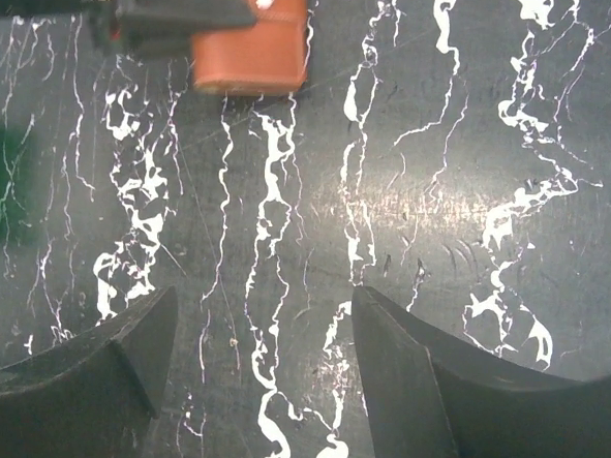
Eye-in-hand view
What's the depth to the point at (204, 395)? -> around 12.7 inches
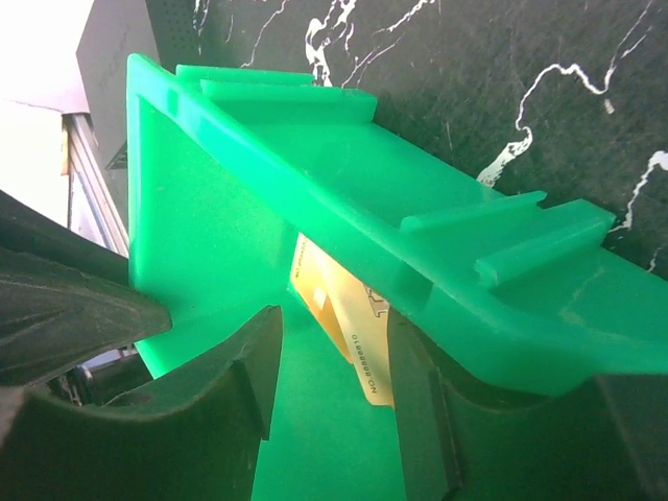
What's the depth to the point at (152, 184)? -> around 6.1 inches
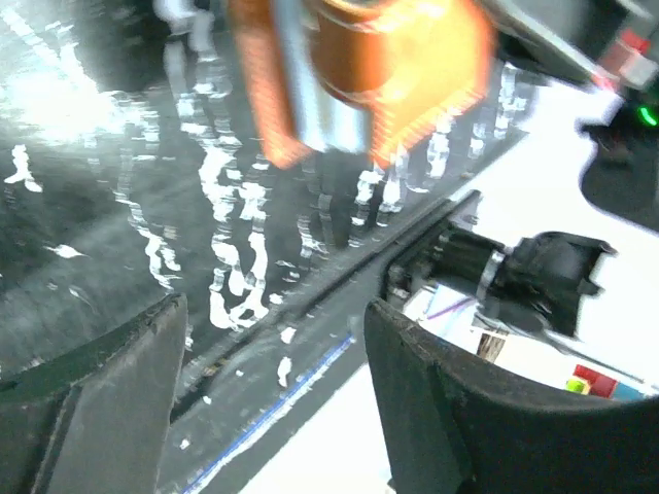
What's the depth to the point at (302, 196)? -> around 10.3 inches
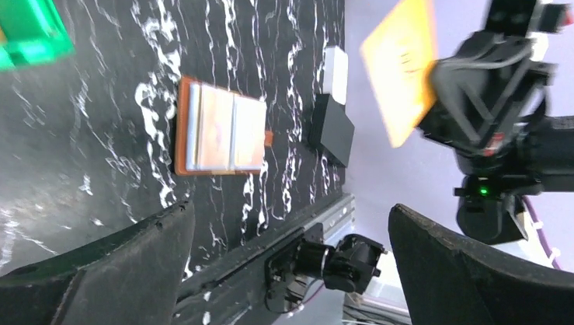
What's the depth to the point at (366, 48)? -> around 6.6 inches
